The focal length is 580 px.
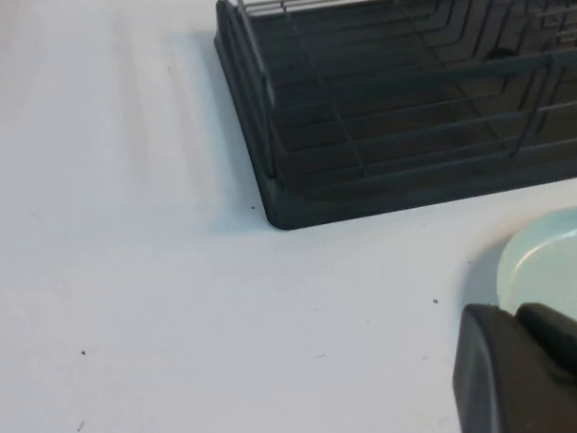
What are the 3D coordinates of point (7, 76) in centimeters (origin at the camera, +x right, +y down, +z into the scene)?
(-30.4, -15.1, 63.0)

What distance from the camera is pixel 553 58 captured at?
42.6 cm

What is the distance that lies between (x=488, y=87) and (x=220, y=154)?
27.1cm

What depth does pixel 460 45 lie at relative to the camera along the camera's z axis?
612 mm

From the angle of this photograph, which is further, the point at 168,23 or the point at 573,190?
the point at 168,23

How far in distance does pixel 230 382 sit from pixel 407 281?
14.9cm

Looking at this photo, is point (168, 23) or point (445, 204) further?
point (168, 23)

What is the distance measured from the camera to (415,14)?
65.0 centimetres

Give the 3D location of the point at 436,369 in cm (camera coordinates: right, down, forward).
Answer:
(9.6, 10.0, 37.8)

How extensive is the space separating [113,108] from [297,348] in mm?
328

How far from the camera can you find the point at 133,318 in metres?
0.418

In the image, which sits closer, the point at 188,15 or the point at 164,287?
the point at 164,287

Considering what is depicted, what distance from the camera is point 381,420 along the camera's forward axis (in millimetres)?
357

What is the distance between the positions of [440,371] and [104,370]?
22.3 cm

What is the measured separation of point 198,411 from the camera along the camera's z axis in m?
0.367

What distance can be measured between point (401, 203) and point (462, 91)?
168mm

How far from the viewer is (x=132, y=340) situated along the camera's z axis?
1.329 ft

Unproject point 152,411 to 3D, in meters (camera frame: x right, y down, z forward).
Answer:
(-0.087, 0.125, 0.369)

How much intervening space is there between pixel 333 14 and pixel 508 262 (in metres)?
0.375

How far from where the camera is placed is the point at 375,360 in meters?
0.385

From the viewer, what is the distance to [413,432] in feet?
1.150
